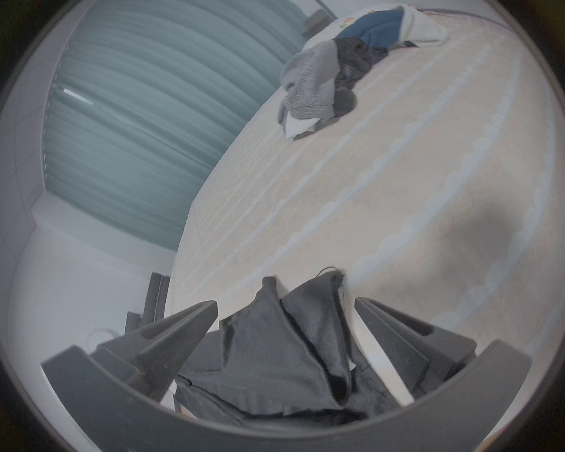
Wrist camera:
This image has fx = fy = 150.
Query: What depth would a depth sensor at the camera report for the surface at 270,176?
Result: 32.7 centimeters
Query: How far are the surface at 234,97 and the surface at 246,362 from each other?
Result: 162.8 centimeters
Query: Does the surface at 246,362 sit beyond the 10 centimeters mark from the camera?
Result: yes
